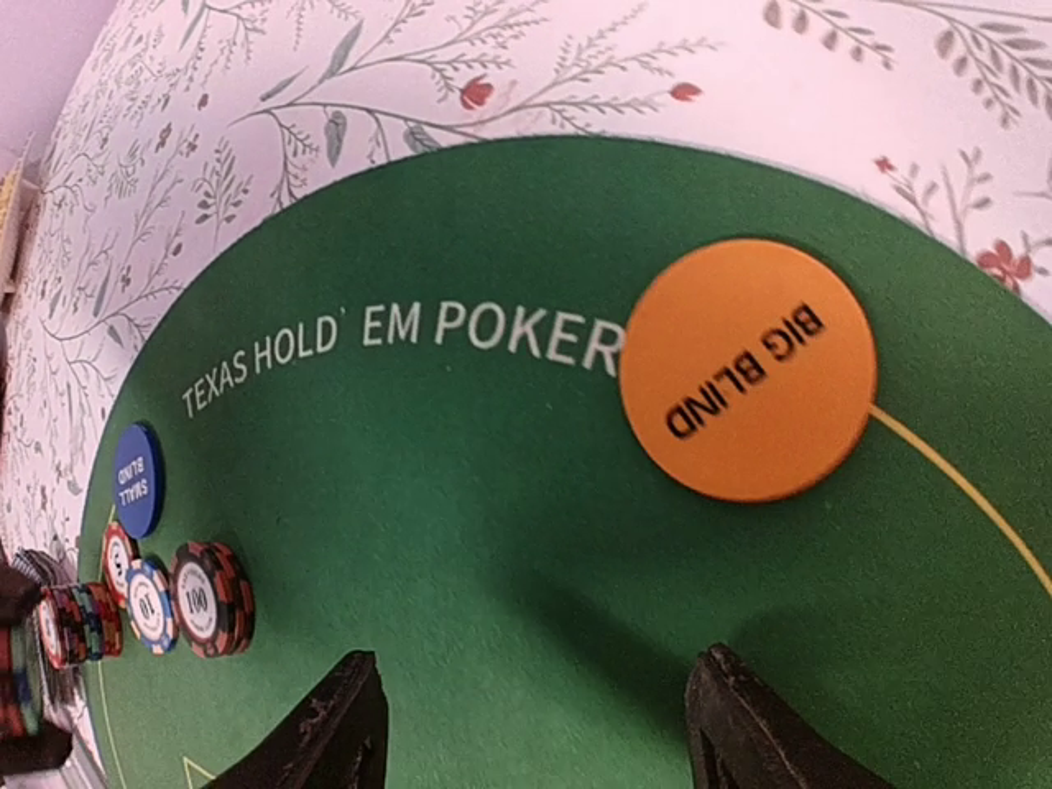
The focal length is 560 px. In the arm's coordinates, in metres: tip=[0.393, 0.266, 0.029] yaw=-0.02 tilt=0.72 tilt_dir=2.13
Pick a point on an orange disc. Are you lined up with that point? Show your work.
Orange disc: at (750, 352)
Where the gripper would land if it went straight down: (571, 652)
Offset right in the picture ≈ 0.039 m
Offset up in the picture ≈ 0.059 m
Picture right, in the arm's axes = (cos(yaw), sin(yaw)) = (cos(-0.02), sin(-0.02)) = (1.000, -0.020)
Picture up, in the arm's axes = (-sin(yaw), cos(yaw)) = (0.020, 1.000)
Move = offset right × picture right + offset up × picture up = 0.039 × (1.000, -0.020) + 0.059 × (0.020, 1.000) = (0.040, 0.058) m
Goal = tip + move = (0.393, 0.266) + (0.040, 0.058) = (0.433, 0.324) m
Distance to move = √(0.040² + 0.058²) = 0.070 m
Lined up (within 0.02 m)? 0.070 ≥ 0.02, so no
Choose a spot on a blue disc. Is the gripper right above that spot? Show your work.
Blue disc: at (137, 469)
Where the gripper would land if it went straight down: (571, 652)
Offset right in the picture ≈ -0.186 m
Offset up in the picture ≈ 0.038 m
Picture right, in the arm's axes = (cos(yaw), sin(yaw)) = (cos(-0.02), sin(-0.02)) = (1.000, -0.020)
Picture up, in the arm's axes = (-sin(yaw), cos(yaw)) = (0.020, 1.000)
Move = offset right × picture right + offset up × picture up = -0.186 × (1.000, -0.020) + 0.038 × (0.020, 1.000) = (-0.185, 0.042) m
Goal = tip + move = (0.393, 0.266) + (-0.185, 0.042) = (0.208, 0.308) m
Distance to move = √((-0.185)² + 0.042²) = 0.190 m
Lined up (within 0.02 m)? 0.190 ≥ 0.02, so no
